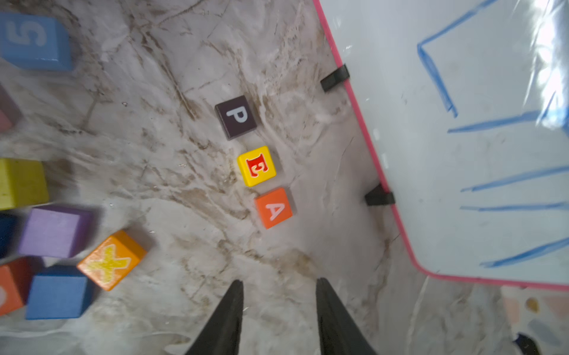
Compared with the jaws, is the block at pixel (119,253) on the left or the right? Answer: Left, judging by the image.
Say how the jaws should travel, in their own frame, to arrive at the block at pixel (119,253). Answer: It's 12.0 cm to the left, 2.6 cm down and 4.5 cm forward.
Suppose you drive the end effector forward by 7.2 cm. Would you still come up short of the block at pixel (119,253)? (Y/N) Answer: N
